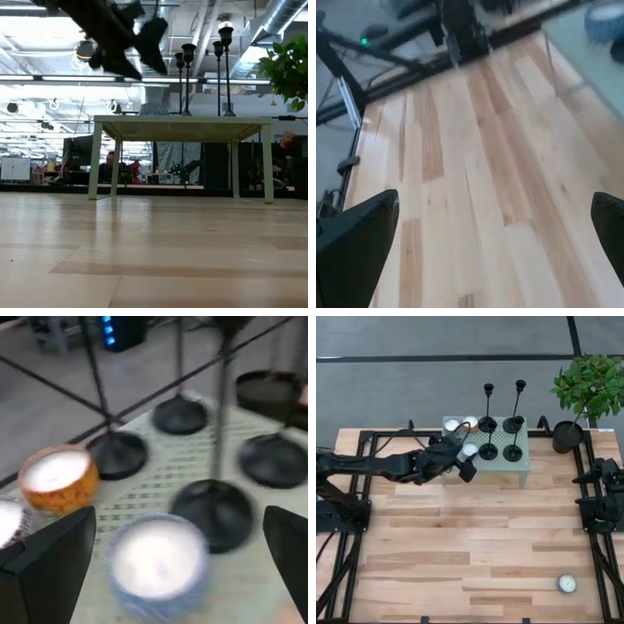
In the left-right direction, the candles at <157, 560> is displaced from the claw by 10 mm to the left.
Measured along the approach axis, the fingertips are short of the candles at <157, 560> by 47 mm.
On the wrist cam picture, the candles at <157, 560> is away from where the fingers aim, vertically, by 55 mm down.
